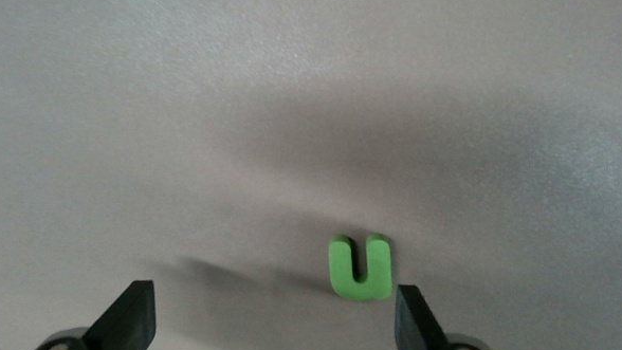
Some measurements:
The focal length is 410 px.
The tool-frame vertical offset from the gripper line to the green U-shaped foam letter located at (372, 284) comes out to 10 mm up.
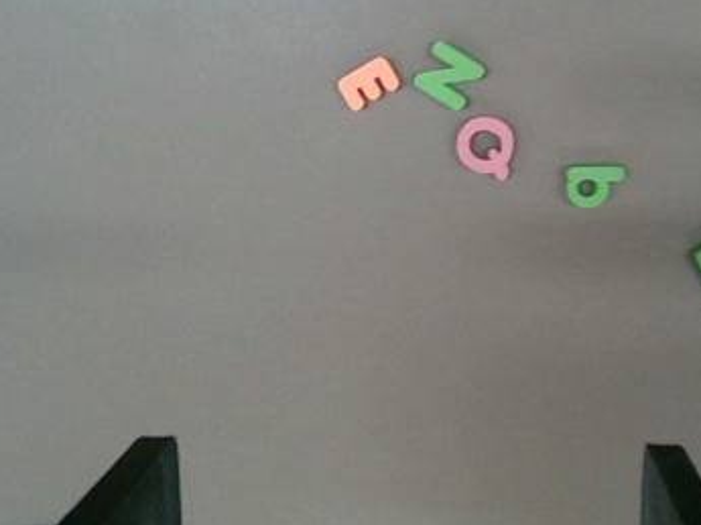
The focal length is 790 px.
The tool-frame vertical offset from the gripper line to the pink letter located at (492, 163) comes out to 48 mm up.
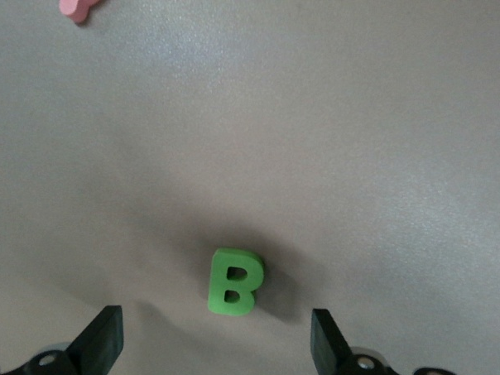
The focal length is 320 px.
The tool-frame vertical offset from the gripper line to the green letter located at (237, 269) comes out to 30 mm up.
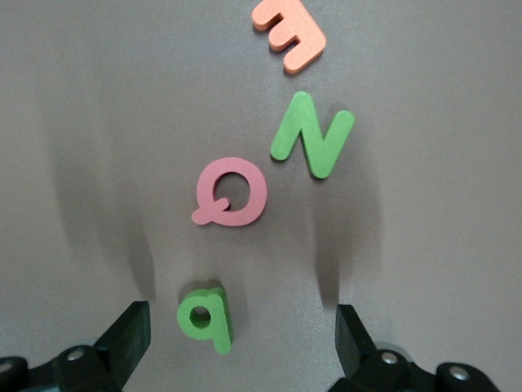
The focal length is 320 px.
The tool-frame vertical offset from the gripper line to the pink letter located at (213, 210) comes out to 59 mm up.
